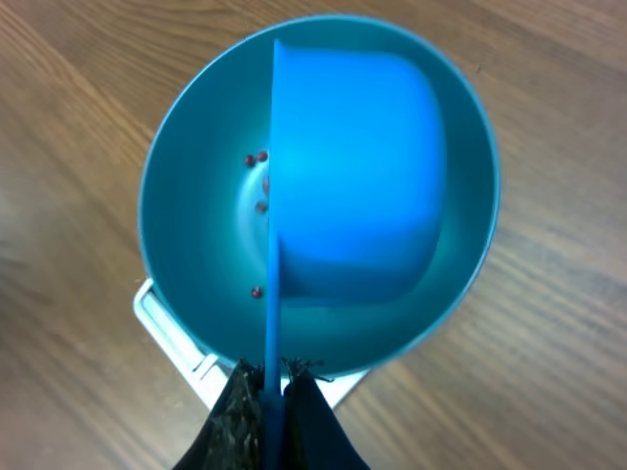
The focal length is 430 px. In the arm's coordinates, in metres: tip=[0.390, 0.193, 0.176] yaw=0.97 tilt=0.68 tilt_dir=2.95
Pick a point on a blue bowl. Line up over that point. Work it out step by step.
Blue bowl: at (201, 223)
Where the gripper would land: (352, 353)
Error right in the picture ≈ -0.090 m
Error up in the picture ≈ 0.068 m
Picture right, in the arm's axes = (cos(yaw), sin(yaw)) = (cos(0.97), sin(0.97)) = (0.565, 0.825)
Picture up, in the arm's axes = (-sin(yaw), cos(yaw)) = (-0.825, 0.565)
Move = error right · picture right + error up · picture up = -0.090 · (0.565, 0.825) + 0.068 · (-0.825, 0.565) = (-0.107, -0.036) m
Goal = tip + move = (0.390, 0.193) + (-0.107, -0.036) = (0.283, 0.157) m
Length of the move = √((-0.107)² + (-0.036)²) = 0.113 m
Already lined up (within 0.02 m)? 0.113 ≥ 0.02, so no
